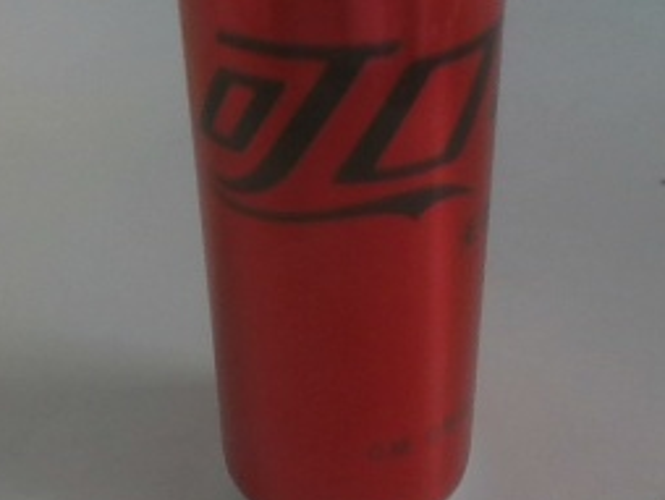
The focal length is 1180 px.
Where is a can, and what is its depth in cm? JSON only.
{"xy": [341, 166], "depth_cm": 20.0}
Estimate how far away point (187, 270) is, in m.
0.346
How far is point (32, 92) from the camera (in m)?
0.450
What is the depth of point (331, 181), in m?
0.202
